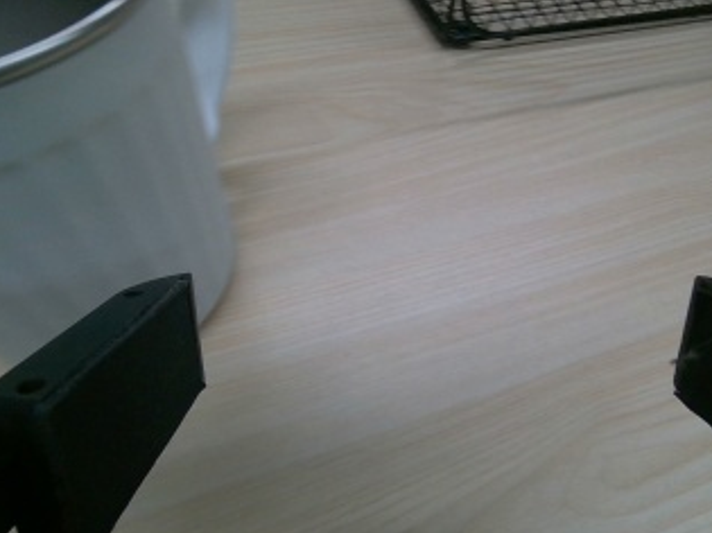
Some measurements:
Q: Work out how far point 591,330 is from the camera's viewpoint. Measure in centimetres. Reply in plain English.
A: Relative to the camera, point 591,330 sits at a depth of 16.2 centimetres.
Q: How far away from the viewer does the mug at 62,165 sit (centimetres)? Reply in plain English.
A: From the viewpoint of this photo, the mug at 62,165 is 9.1 centimetres away.
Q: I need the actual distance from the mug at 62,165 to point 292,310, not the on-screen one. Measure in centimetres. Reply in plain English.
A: Between the mug at 62,165 and point 292,310, the distance is 8.7 centimetres.
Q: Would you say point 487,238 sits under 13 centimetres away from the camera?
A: no
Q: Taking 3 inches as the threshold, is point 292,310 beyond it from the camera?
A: yes
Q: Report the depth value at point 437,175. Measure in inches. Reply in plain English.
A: Point 437,175 sits 8.0 inches from the camera.
